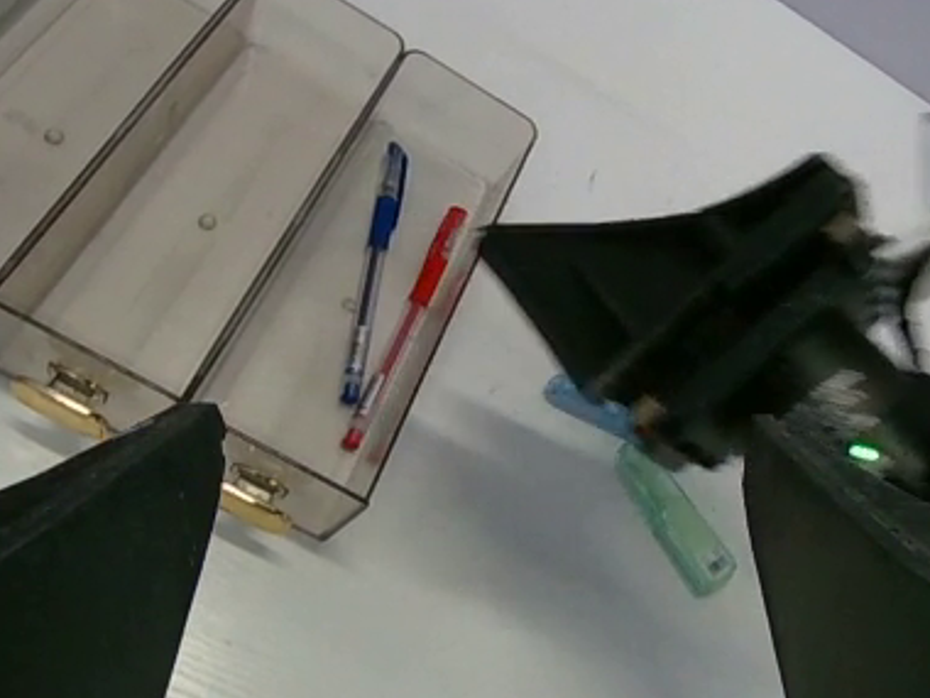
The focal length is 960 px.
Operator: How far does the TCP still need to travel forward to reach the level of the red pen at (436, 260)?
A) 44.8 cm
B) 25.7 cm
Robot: B
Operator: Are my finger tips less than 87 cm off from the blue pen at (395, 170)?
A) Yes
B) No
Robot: A
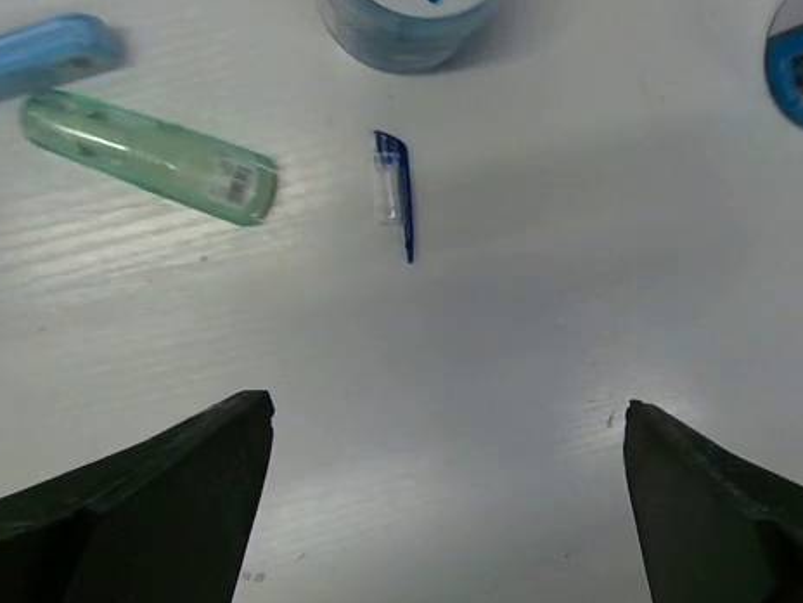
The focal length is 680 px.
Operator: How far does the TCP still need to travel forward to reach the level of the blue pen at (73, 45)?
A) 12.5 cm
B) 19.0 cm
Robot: A
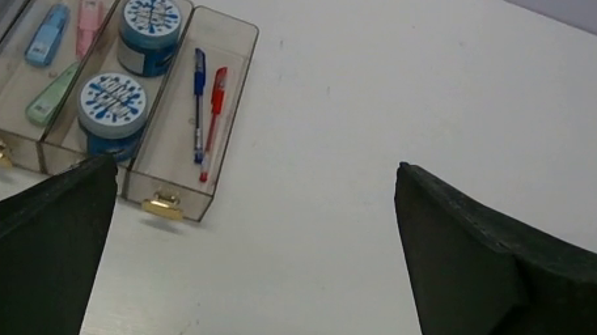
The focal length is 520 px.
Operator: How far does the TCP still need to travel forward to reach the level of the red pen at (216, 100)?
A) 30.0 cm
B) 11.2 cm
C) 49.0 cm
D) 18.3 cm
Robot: A
